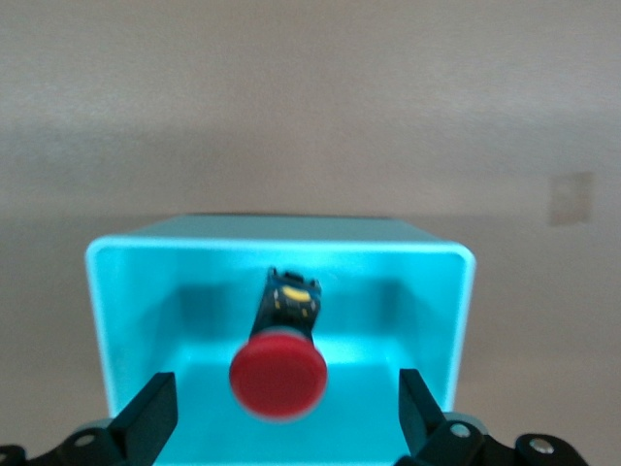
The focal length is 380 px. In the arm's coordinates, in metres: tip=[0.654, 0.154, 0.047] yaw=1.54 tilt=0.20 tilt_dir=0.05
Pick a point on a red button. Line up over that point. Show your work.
Red button: pixel (279, 370)
Where the gripper would land: (289, 379)
Error right in the picture: about -0.002 m
Error up in the picture: about 0.018 m
Picture right, in the arm's axes = (cos(yaw), sin(yaw)) = (cos(1.54), sin(1.54)) = (0.031, 1.000)
Picture up, in the arm's axes = (-sin(yaw), cos(yaw)) = (-1.000, 0.031)
Move = error right * picture right + error up * picture up = -0.002 * (0.031, 1.000) + 0.018 * (-1.000, 0.031) = (-0.018, -0.001) m
Target = tip + move = (0.654, 0.154) + (-0.018, -0.001) = (0.636, 0.153) m
Length of the move = sqrt((-0.018)^2 + (-0.001)^2) = 0.018 m
Lined up before moving (within 0.02 m)? 0.018 < 0.02, so yes
